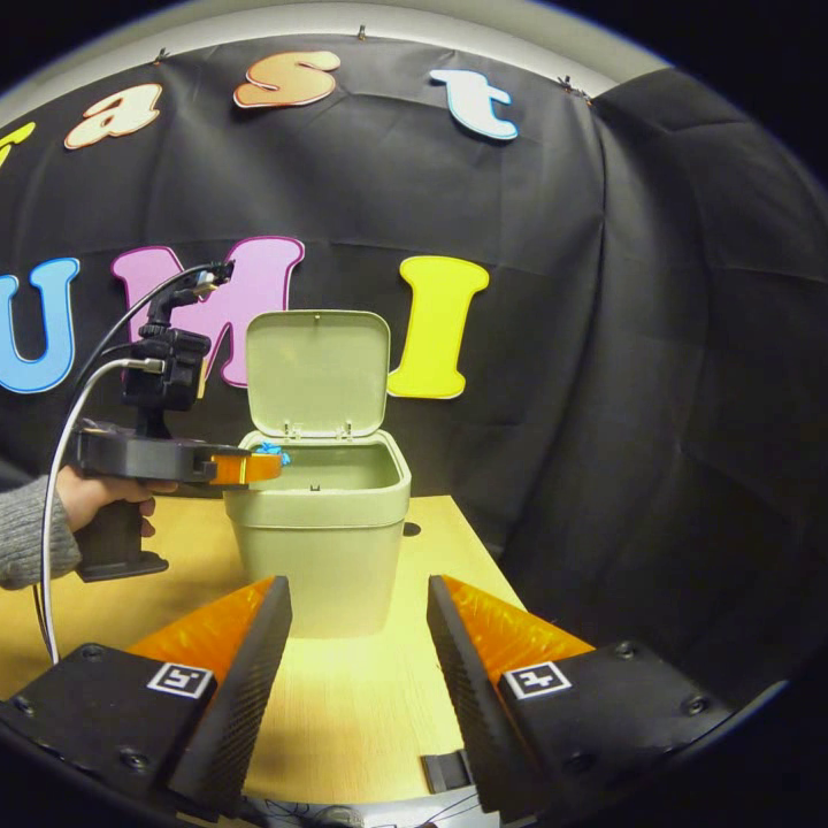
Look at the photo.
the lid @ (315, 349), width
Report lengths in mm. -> 188 millimeters
